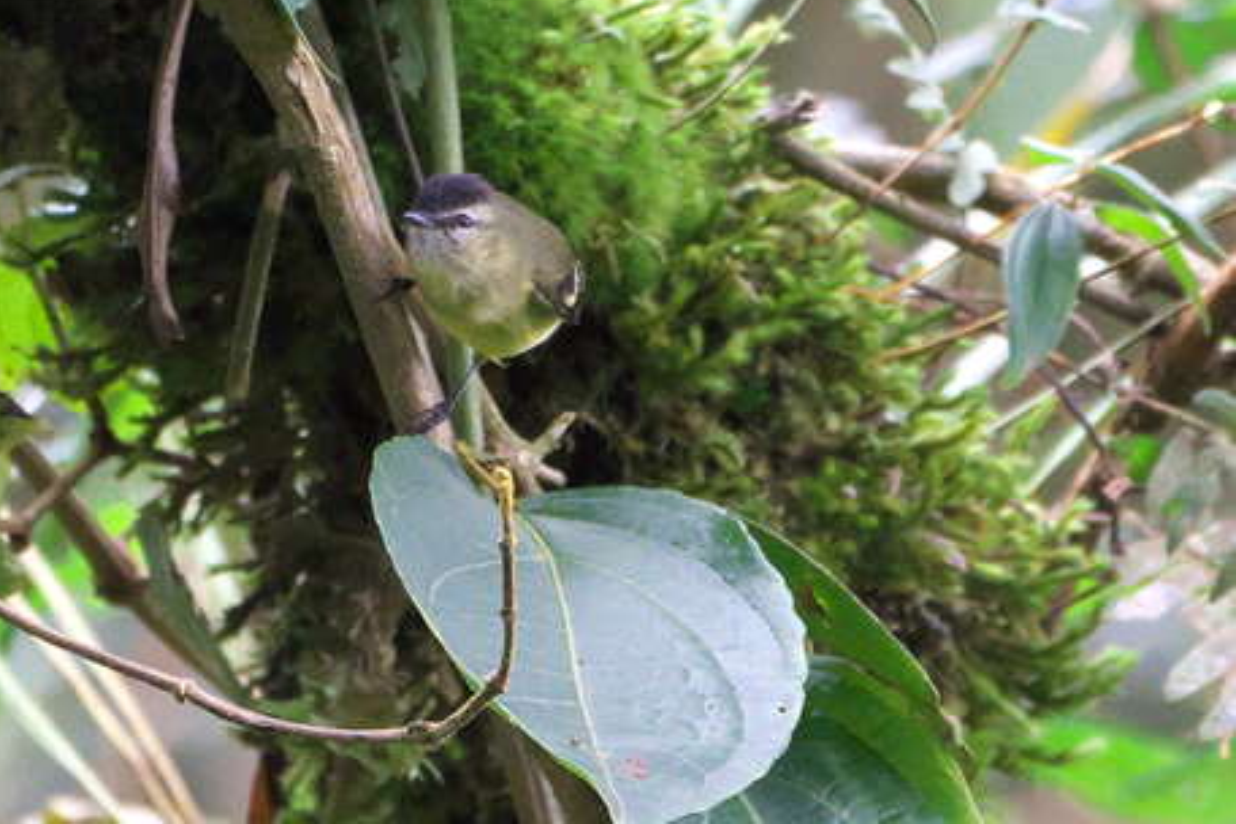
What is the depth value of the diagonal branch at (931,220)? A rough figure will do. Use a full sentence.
The z-distance from the camera to the diagonal branch at (931,220) is 123 centimetres.
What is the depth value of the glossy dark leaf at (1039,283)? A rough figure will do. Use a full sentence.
The z-distance from the camera to the glossy dark leaf at (1039,283) is 109 centimetres.
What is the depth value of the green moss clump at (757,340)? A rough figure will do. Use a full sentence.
The z-distance from the camera to the green moss clump at (757,340) is 112 centimetres.
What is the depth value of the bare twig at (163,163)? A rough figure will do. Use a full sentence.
The z-distance from the camera to the bare twig at (163,163) is 98 centimetres.
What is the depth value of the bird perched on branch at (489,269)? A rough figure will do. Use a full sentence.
The z-distance from the camera to the bird perched on branch at (489,269) is 94 centimetres.
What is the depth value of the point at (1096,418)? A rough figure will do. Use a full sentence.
The z-distance from the camera to the point at (1096,418) is 129 centimetres.
